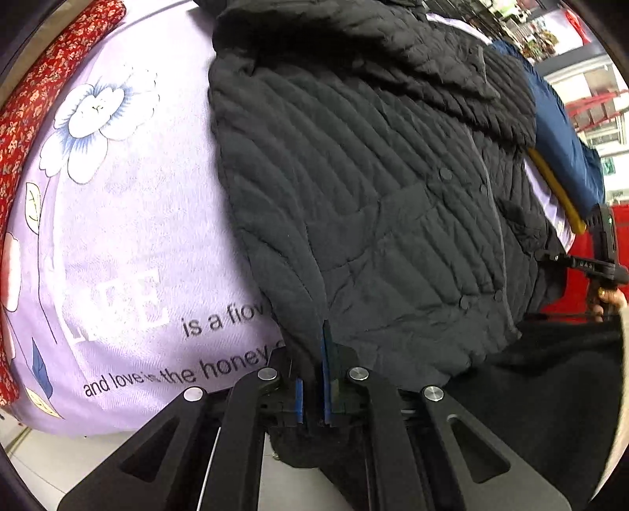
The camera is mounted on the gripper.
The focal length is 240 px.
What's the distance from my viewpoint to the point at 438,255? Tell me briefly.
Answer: The camera is 214 millimeters from the point at 438,255.
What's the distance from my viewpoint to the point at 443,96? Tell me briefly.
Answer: The camera is 224 millimeters from the point at 443,96.
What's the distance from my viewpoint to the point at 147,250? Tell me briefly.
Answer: The camera is 122 millimeters from the point at 147,250.
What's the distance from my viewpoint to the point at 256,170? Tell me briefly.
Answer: The camera is 129 millimeters from the point at 256,170.
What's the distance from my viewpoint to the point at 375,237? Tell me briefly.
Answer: The camera is 189 millimeters from the point at 375,237.
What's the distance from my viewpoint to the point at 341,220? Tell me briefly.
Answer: The camera is 177 millimeters from the point at 341,220.
